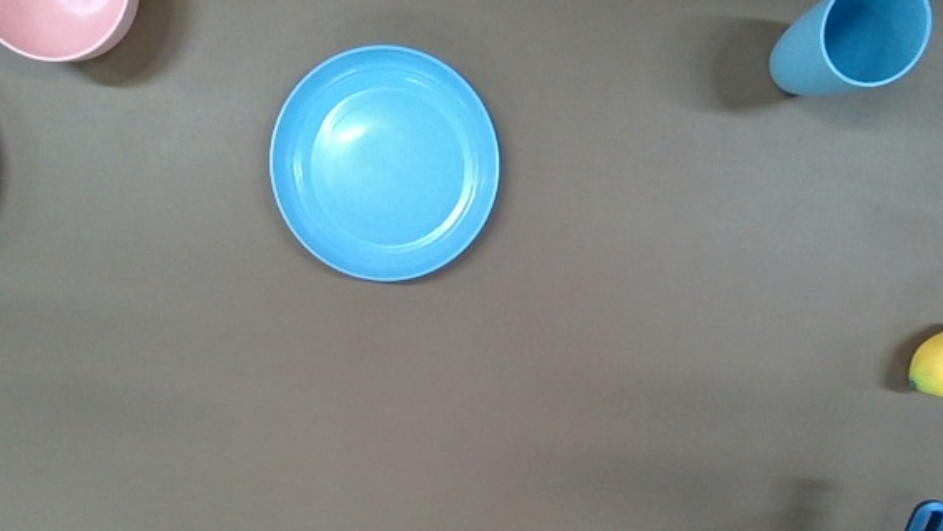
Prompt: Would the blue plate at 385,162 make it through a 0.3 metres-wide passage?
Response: Yep

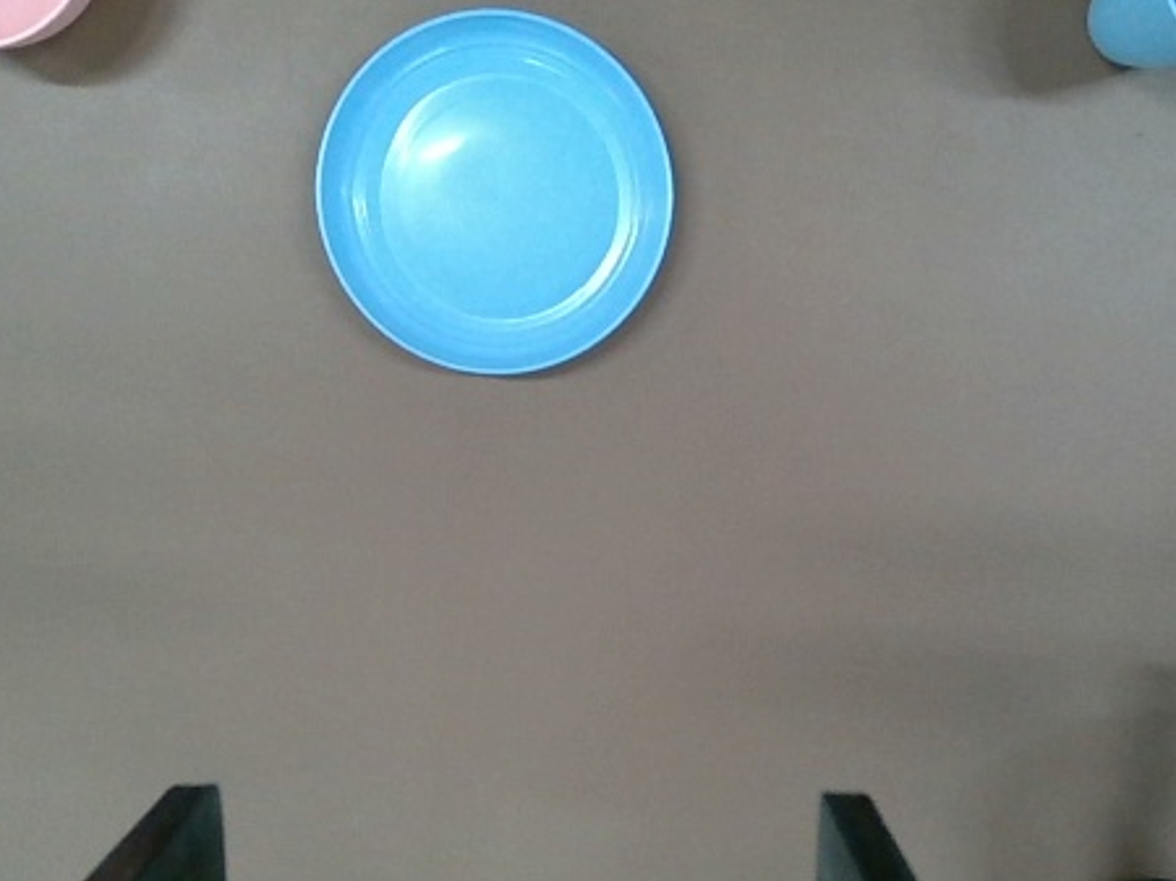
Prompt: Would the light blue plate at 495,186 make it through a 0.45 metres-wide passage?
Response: Yep

